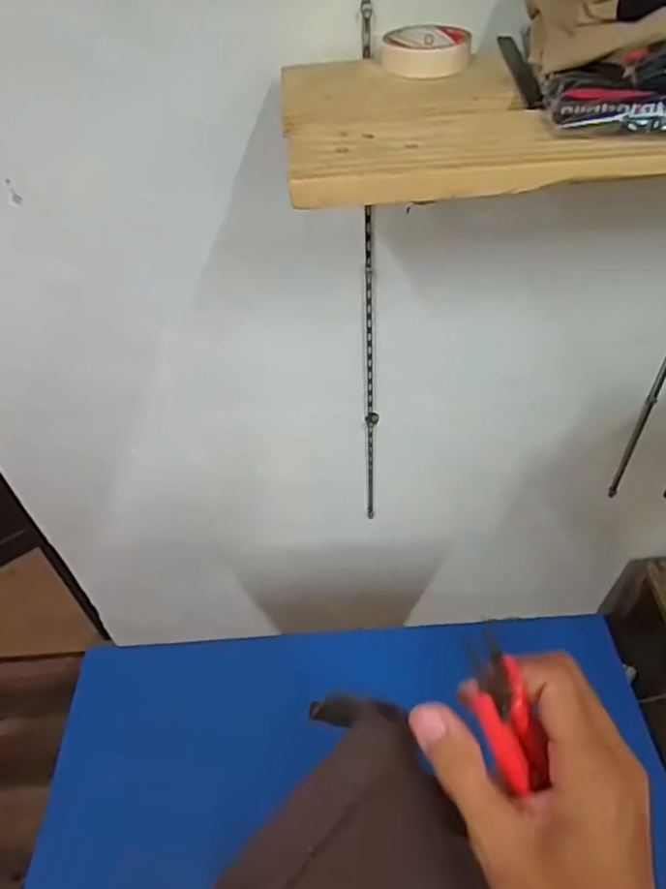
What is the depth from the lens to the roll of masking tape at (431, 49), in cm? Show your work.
Edge pixels: (380, 51), (471, 51)
True span parallel to the image plane: about 9.1 cm
Span in the image = 471 - 380 = 91 px
Focal length: about 610 px
Depth = focal length * true span / span in the image = 610 * 9.1 / 91 = 61.0 cm
